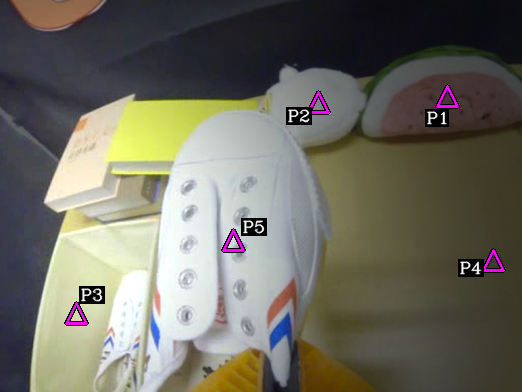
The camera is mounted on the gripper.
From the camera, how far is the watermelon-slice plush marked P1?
Approx. 41.7 cm

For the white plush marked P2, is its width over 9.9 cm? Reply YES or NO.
YES

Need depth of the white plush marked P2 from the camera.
Approx. 48.4 cm

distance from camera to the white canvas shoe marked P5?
Approx. 14.2 cm

